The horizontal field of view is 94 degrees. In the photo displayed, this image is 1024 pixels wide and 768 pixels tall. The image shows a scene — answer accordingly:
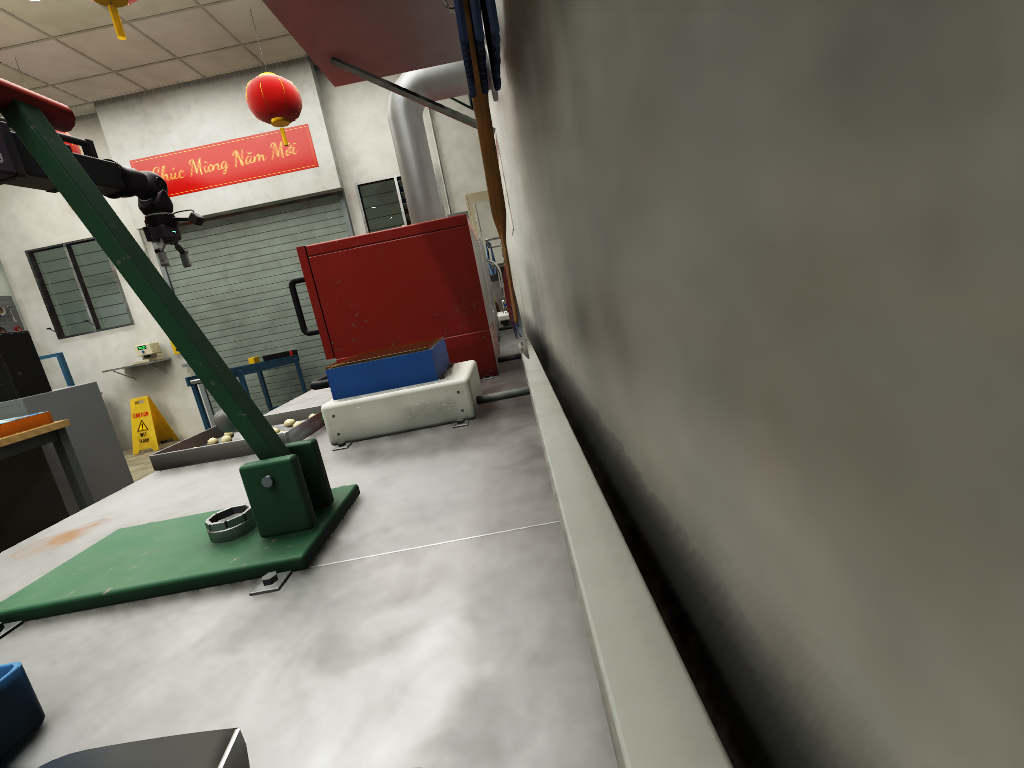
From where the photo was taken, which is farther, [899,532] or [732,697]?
[732,697]

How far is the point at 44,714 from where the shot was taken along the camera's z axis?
0.910 feet

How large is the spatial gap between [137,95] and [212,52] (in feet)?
3.655

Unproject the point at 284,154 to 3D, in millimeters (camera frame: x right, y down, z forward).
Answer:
(-2355, -2376, 4951)

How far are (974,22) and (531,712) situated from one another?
26.1cm

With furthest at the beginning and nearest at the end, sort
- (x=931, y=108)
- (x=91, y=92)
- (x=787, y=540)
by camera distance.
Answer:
(x=91, y=92)
(x=787, y=540)
(x=931, y=108)

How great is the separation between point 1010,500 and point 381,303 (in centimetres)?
108.4

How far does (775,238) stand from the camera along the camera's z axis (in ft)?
0.389

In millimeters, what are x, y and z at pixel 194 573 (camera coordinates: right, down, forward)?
(-262, 157, 395)

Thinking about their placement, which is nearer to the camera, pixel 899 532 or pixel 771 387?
pixel 899 532

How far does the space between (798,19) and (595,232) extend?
23.3 cm

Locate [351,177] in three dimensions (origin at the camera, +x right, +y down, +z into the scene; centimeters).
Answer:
(-174.4, -224.4, 519.8)

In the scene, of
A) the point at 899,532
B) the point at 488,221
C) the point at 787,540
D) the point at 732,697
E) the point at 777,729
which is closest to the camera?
the point at 899,532

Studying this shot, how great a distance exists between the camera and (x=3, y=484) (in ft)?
7.262

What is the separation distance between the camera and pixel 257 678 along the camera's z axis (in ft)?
0.917

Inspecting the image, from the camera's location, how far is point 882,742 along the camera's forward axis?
0.114m

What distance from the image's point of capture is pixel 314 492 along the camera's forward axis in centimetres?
47.5

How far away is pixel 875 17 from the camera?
78mm

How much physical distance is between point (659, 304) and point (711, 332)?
5.5 centimetres

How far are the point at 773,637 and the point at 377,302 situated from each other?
1024mm

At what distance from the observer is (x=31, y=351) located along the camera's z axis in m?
2.249

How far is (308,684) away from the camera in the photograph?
0.267 m

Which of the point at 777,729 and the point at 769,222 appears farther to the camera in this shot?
the point at 777,729
